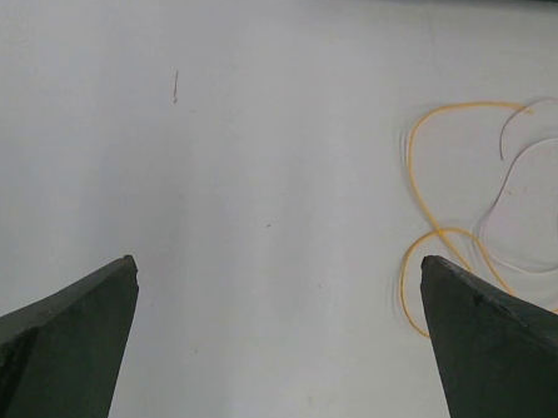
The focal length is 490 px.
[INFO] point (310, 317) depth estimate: 14 inches.
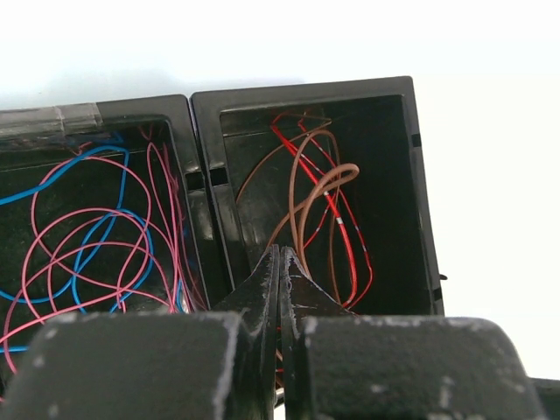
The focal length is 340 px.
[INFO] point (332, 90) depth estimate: 6 inches.
